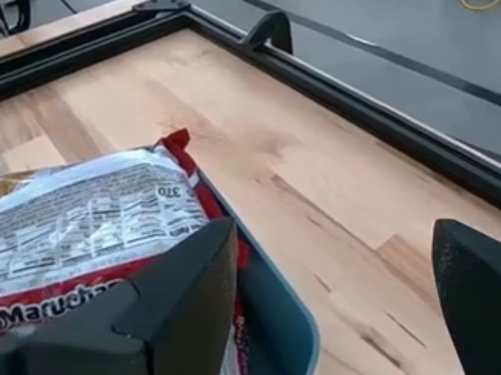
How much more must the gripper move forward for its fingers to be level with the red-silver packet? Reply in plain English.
About 0.116m.
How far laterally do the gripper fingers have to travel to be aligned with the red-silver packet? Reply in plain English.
Maybe 0.115m left.
